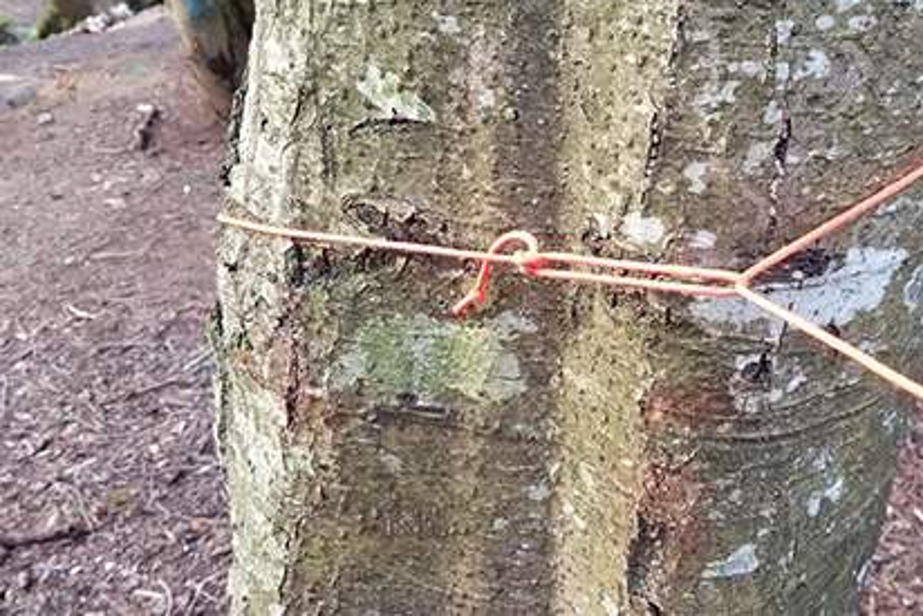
Euclidean the orange cord loop near 485,274–the white lichen spot near 809,296	163 mm
greater longest dimension the orange cord loop near 485,274 vs the white lichen spot near 809,296	the white lichen spot
